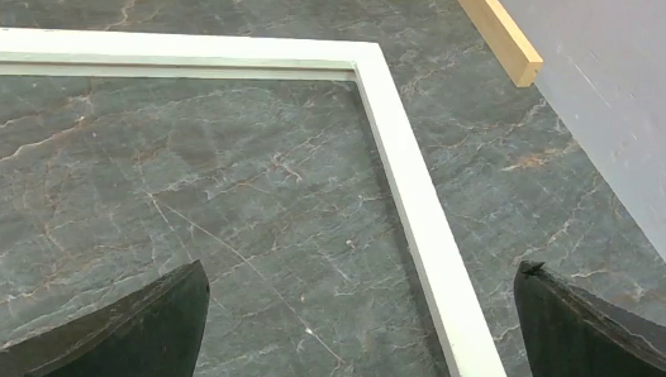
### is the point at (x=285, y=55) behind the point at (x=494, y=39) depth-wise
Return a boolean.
False

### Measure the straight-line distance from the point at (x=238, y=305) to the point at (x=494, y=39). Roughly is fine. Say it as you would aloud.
Twenty-nine centimetres.

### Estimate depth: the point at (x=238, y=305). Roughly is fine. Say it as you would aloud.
Twenty-five centimetres.

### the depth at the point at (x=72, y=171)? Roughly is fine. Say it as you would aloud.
Twenty-eight centimetres.

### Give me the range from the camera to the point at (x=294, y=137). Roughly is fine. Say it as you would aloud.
Thirty-two centimetres.

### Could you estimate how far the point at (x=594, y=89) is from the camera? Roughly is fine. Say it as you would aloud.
Thirty-seven centimetres.

